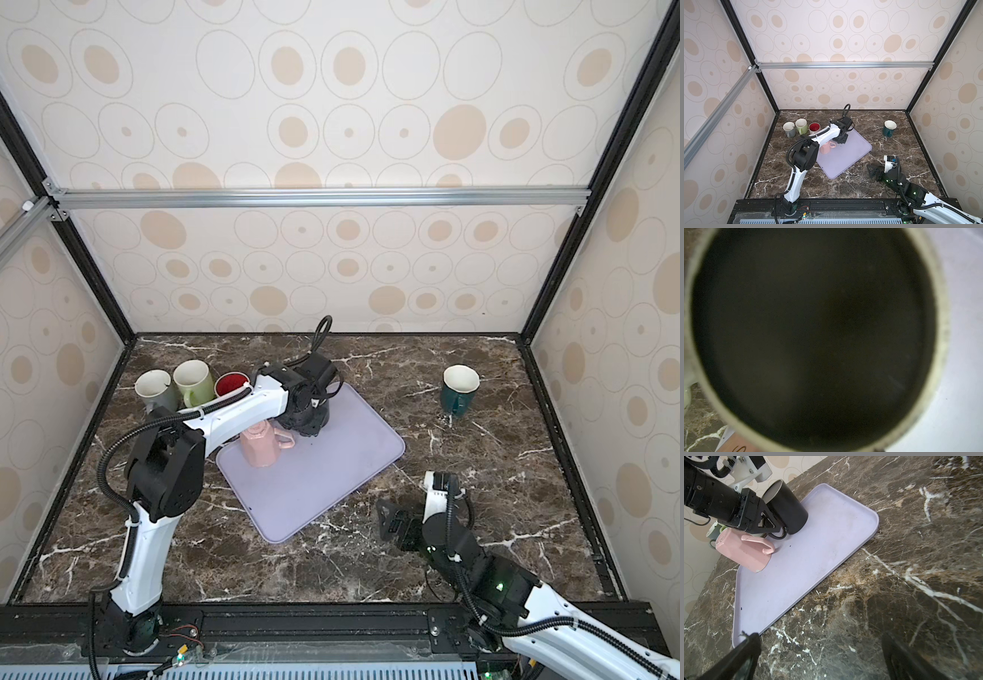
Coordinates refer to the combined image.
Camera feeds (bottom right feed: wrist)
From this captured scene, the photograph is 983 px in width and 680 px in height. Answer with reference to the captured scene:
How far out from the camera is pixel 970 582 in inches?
5.68

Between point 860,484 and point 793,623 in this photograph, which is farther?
point 860,484

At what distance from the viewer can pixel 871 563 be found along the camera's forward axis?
203mm

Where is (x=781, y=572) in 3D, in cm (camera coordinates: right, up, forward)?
(-12.7, -0.9, 29.5)

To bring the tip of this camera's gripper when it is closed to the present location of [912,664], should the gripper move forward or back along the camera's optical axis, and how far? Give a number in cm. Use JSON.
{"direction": "back", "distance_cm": 2.7}

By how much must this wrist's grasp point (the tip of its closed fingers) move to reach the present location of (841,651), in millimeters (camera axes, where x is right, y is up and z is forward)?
(20, -54, 75)

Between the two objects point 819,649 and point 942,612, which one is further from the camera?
point 819,649

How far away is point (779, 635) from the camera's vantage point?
0.22 meters

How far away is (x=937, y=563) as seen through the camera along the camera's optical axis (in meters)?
0.16

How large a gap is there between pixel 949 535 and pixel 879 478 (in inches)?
7.13

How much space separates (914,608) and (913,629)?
22 millimetres

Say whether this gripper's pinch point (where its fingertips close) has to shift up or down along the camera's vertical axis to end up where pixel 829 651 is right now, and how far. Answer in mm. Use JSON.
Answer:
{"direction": "down", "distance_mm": 59}

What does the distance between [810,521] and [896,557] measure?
0.23m

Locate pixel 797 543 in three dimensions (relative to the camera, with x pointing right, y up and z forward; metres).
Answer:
(-0.094, 0.058, 0.314)

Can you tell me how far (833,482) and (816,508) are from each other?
9.2cm

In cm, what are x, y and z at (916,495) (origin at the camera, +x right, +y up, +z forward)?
(13.5, 11.2, 21.9)

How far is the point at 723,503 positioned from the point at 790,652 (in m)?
0.27

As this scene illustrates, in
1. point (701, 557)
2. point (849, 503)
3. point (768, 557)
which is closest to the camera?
point (849, 503)

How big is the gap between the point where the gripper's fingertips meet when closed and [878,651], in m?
0.09

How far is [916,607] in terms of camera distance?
155mm

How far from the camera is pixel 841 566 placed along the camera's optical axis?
8.91 inches

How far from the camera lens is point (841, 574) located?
22.0cm

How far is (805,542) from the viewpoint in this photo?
298mm

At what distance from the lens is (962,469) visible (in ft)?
0.66

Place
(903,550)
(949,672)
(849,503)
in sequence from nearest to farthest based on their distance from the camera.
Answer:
(949,672) → (903,550) → (849,503)

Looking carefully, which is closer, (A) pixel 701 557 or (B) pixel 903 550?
(B) pixel 903 550

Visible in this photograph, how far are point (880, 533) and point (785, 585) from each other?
21.1 cm
